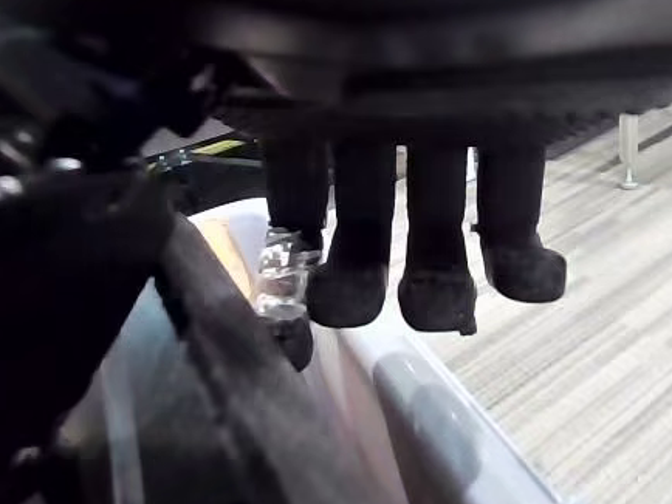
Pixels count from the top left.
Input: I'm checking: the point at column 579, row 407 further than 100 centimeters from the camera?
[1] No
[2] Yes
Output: [1] No
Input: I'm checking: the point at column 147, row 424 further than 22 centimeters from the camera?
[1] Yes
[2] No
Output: [2] No
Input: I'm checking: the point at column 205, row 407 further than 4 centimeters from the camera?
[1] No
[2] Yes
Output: [2] Yes
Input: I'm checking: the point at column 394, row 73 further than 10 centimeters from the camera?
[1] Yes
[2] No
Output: [2] No
